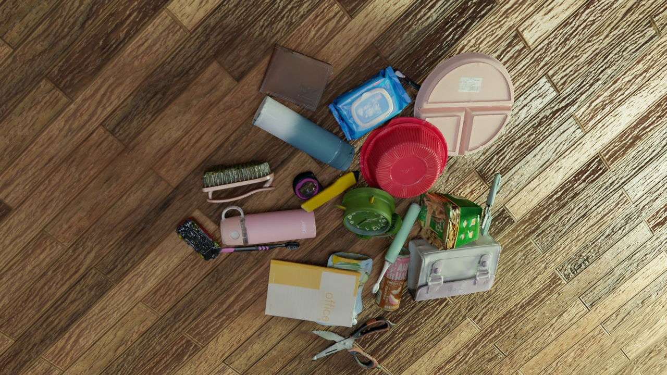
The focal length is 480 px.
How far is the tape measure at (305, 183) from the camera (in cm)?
102.2
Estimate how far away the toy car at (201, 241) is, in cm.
102.5
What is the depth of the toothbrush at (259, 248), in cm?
106.3
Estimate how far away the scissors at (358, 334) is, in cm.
118.9
